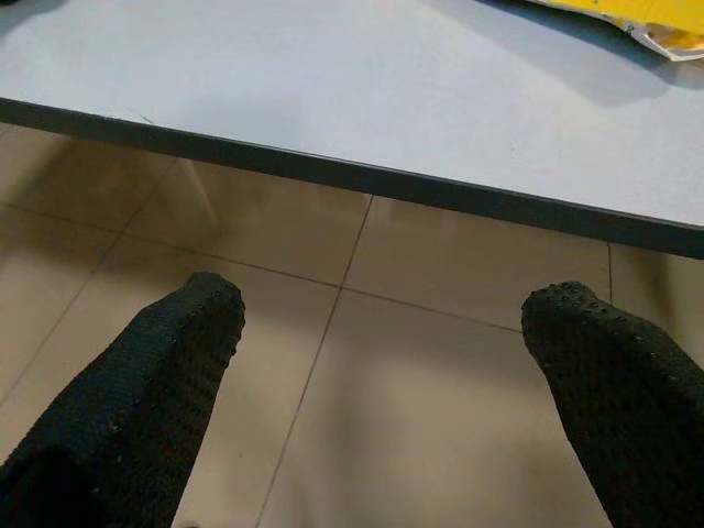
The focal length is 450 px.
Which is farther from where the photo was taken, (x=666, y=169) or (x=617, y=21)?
(x=617, y=21)

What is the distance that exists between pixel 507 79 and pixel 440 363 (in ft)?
2.421

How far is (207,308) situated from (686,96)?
0.644ft

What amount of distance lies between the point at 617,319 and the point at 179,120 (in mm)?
169

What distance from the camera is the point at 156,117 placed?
183 mm

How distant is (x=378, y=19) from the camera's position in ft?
0.688

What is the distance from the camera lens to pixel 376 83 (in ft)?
0.611

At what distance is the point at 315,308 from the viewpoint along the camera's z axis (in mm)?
940

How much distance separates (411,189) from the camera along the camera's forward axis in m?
0.172

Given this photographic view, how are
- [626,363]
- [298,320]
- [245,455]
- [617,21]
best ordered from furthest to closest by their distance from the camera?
[298,320], [245,455], [617,21], [626,363]

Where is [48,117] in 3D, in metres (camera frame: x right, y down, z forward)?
(-0.134, -0.064, 0.198)

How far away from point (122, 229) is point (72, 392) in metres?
1.161

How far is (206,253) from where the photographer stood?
40.55 inches

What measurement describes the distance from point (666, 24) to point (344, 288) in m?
0.808

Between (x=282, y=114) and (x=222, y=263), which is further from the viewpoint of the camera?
(x=222, y=263)

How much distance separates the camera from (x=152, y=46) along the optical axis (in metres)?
0.208

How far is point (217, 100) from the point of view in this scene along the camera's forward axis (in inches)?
7.30

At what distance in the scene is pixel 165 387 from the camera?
0.065 m

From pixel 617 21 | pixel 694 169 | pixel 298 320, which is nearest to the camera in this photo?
pixel 694 169

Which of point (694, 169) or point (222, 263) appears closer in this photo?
point (694, 169)

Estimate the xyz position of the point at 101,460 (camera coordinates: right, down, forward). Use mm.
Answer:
(-29, 23, 53)

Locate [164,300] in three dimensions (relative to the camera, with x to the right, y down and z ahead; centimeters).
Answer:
(-3.4, 0.7, 8.2)

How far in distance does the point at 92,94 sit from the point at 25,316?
3.261 feet
